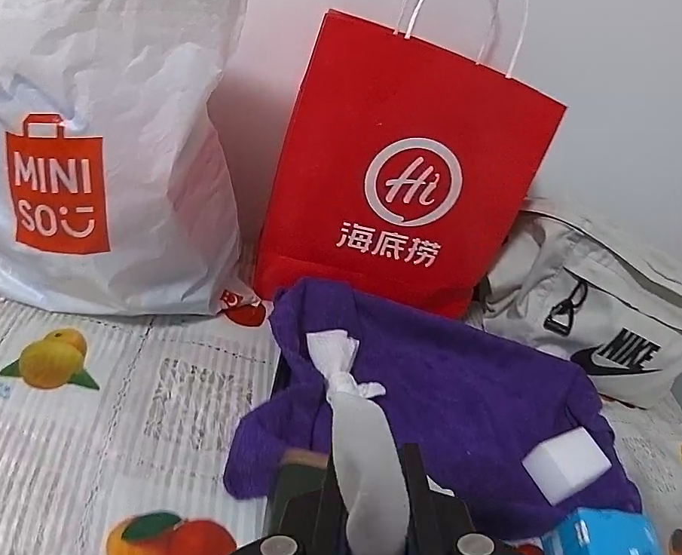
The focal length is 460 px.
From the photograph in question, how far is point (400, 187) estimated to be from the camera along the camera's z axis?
15.58 inches

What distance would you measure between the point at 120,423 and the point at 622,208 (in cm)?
65.9

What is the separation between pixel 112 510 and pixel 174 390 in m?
0.11

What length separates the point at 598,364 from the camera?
0.46 m

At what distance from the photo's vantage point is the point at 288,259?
436 mm

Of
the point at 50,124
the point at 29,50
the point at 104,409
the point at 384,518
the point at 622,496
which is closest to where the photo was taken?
the point at 384,518

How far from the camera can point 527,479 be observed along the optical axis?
1.141 feet

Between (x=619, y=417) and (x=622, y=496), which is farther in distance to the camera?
(x=619, y=417)

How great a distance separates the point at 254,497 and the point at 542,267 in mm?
359

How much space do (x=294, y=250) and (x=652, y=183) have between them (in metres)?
0.52

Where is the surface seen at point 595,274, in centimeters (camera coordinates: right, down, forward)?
(26.7, -0.9, 43.7)

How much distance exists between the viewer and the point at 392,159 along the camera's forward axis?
37.9cm

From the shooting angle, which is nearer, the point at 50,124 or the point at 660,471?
the point at 50,124

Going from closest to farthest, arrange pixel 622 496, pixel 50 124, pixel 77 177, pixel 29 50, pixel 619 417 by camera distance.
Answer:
1. pixel 29 50
2. pixel 50 124
3. pixel 77 177
4. pixel 622 496
5. pixel 619 417

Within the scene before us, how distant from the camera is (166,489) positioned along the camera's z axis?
0.873 feet

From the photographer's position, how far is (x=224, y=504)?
271 mm

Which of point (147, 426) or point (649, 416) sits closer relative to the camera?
point (147, 426)

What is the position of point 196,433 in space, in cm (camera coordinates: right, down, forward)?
(-10.6, 10.9, 30.9)

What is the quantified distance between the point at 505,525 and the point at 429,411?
0.416 feet

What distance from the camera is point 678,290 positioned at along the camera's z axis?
17.77 inches

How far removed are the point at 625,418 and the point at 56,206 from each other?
631mm

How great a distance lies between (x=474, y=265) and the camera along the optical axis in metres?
0.45

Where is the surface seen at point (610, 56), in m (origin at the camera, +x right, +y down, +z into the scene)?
(0.313, -0.280, 0.445)
